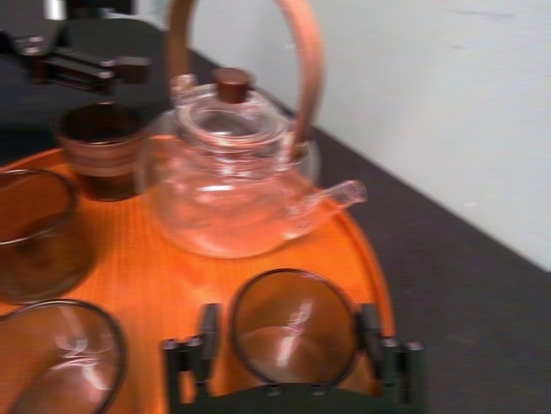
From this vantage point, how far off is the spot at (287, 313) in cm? 20.5 cm
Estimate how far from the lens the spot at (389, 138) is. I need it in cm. 40.1 cm
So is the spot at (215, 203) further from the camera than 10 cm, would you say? yep
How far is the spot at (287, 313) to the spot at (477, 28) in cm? 29.5 cm
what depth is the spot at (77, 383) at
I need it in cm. 18.6 cm
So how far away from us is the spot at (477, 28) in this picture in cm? 29.7 cm
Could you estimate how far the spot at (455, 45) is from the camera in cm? 31.4 cm
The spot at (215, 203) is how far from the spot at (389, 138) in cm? 25.5 cm
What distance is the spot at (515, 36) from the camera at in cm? 28.1 cm
